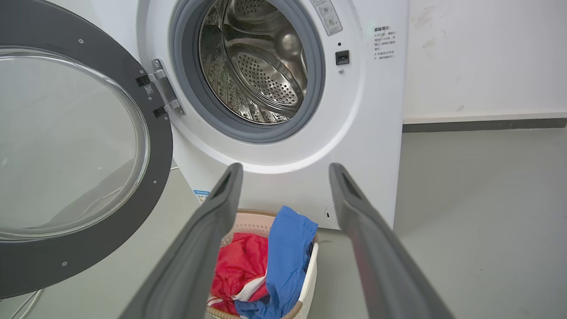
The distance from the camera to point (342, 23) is 34.3 cm.
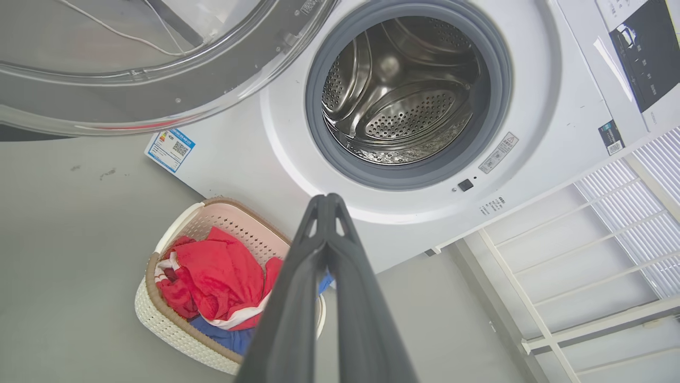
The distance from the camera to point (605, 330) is 144.4 cm.
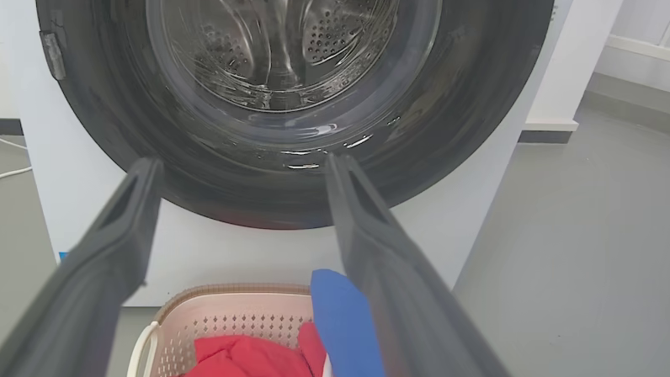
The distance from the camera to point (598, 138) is 142.7 cm.
